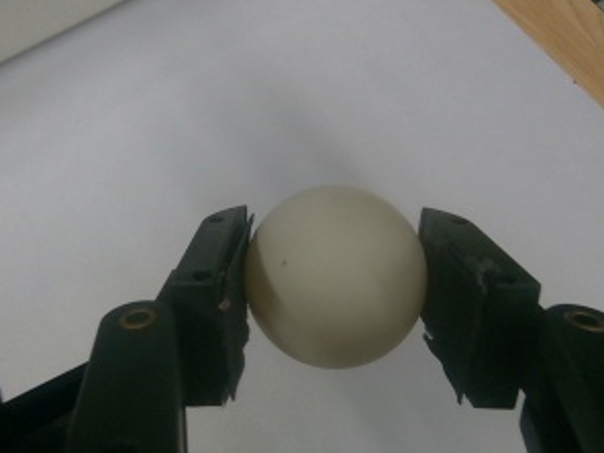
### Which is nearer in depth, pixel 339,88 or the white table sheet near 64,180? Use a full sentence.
Out of pixel 339,88 and the white table sheet near 64,180, closest to the camera is the white table sheet near 64,180.

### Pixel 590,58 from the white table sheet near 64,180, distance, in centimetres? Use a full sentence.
A straight line from pixel 590,58 to the white table sheet near 64,180 would be 38.4 cm long.

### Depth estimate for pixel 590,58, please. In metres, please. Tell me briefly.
Pixel 590,58 appears at a camera distance of 0.345 m.

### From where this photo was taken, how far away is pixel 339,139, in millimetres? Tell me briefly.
From the lens, pixel 339,139 is about 271 mm away.

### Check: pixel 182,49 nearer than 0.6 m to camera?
Yes.

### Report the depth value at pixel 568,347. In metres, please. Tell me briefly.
From the lens, pixel 568,347 is about 0.062 m away.

